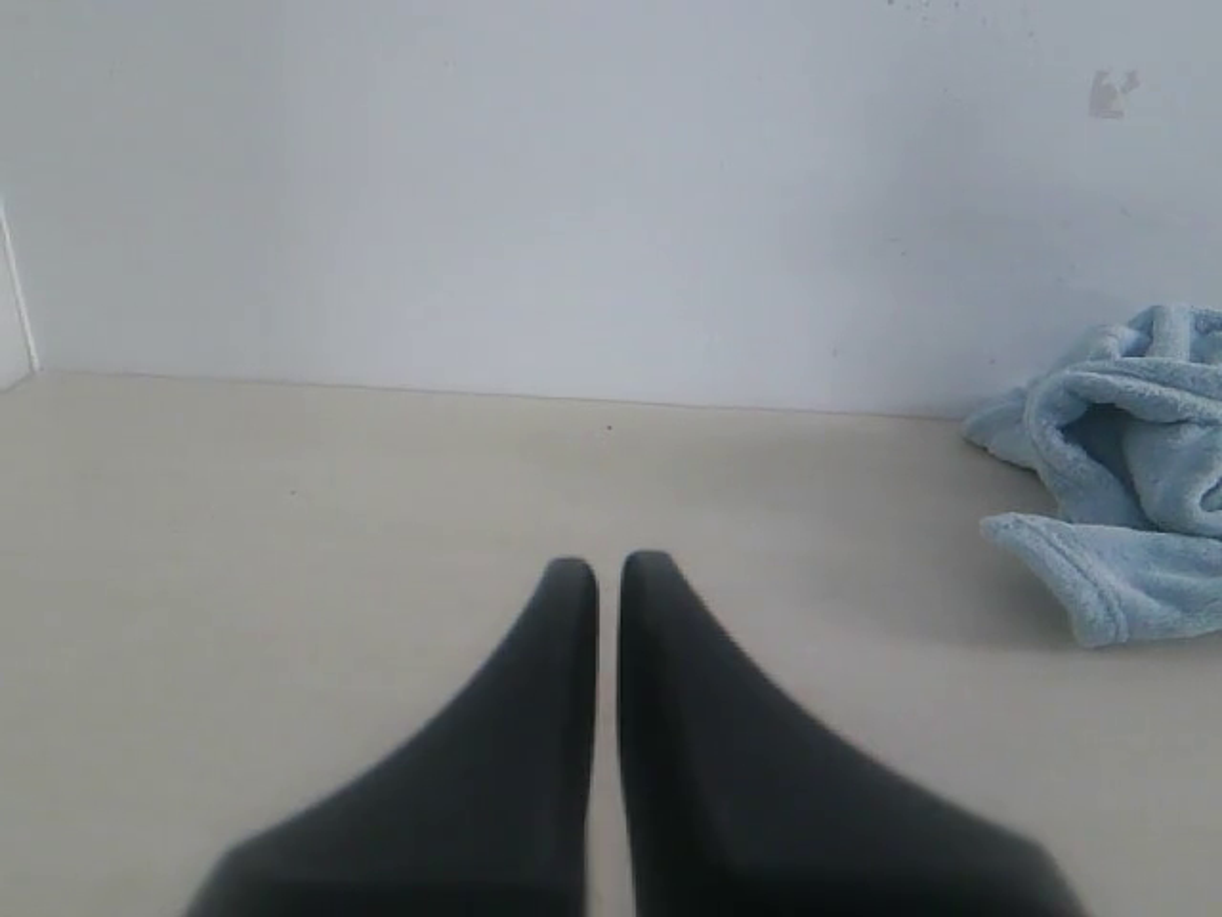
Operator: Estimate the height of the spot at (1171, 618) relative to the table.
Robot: approx. 0.020m
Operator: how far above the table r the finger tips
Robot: approx. 0.208m
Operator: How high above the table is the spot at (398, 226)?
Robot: approx. 0.124m
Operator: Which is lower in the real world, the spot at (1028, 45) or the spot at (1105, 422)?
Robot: the spot at (1105, 422)
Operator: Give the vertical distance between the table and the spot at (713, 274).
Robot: approx. 0.100m
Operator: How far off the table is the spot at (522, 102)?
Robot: approx. 0.210m
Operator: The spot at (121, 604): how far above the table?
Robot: approx. 0.000m
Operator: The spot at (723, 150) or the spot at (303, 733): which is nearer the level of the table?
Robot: the spot at (303, 733)
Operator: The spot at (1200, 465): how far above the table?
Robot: approx. 0.068m
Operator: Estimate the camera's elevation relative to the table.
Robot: approx. 0.288m
